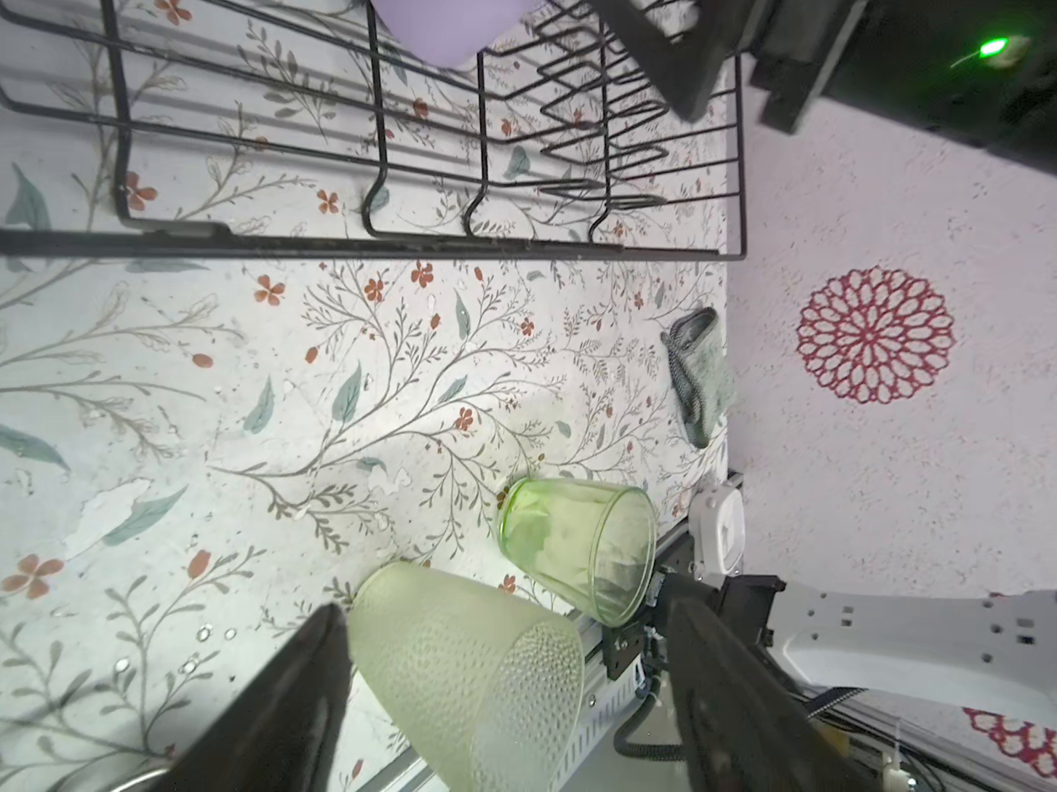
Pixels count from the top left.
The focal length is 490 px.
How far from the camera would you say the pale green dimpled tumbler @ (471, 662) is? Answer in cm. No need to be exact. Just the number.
20
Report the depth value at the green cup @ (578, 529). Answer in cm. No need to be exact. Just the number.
30
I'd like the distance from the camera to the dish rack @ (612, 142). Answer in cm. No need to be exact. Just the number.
46
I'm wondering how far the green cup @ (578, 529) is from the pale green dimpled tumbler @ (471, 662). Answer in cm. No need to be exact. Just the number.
12
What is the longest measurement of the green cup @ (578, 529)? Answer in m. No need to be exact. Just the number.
0.11
